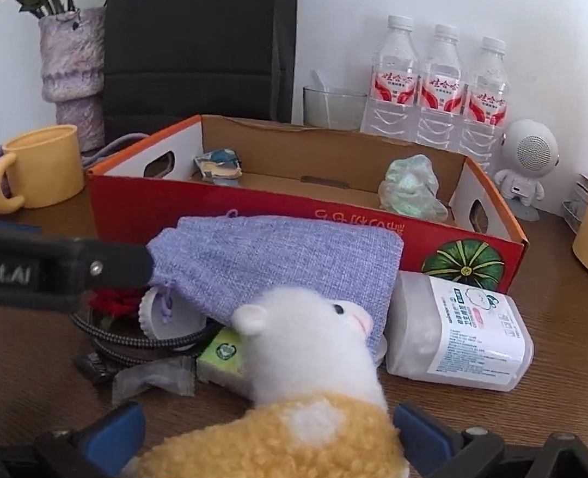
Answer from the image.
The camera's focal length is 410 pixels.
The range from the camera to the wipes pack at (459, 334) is 20.2 centimeters.
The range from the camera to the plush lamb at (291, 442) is 11.3 centimeters.
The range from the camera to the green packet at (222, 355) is 20.2 centimeters.
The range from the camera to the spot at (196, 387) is 20.4 centimeters.
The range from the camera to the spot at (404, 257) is 26.6 centimeters.
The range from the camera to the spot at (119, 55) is 49.5 centimeters.
